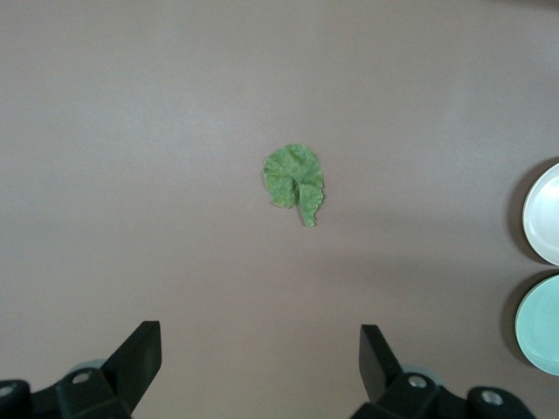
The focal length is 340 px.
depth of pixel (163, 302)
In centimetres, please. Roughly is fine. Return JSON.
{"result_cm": 64}
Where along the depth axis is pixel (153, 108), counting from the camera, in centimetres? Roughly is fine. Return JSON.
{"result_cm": 60}
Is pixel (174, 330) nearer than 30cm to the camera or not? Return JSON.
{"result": false}
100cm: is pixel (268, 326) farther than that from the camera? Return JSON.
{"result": false}
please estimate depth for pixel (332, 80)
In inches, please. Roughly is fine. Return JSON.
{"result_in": 23}
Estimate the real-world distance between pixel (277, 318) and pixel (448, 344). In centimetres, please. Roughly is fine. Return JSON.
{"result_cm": 33}
